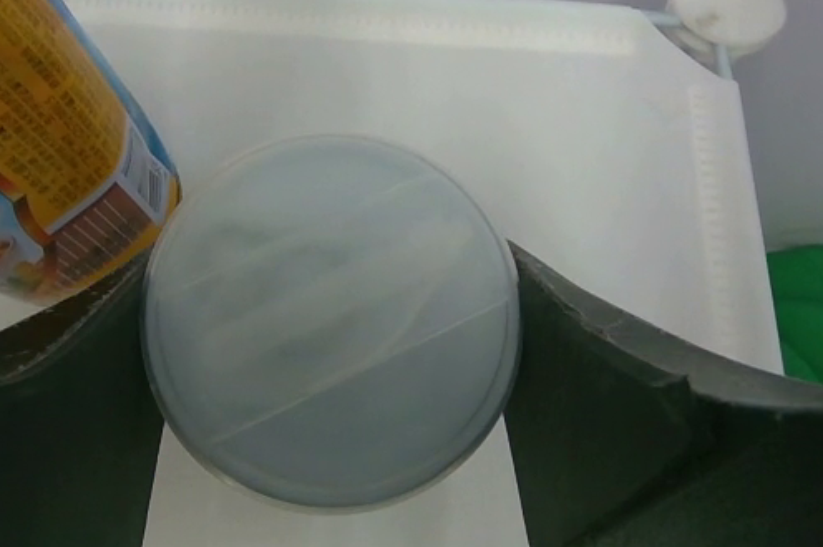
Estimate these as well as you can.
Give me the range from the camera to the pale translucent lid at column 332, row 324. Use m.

About 0.113m from the camera.

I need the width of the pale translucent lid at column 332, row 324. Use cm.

I'd say 6.6cm.

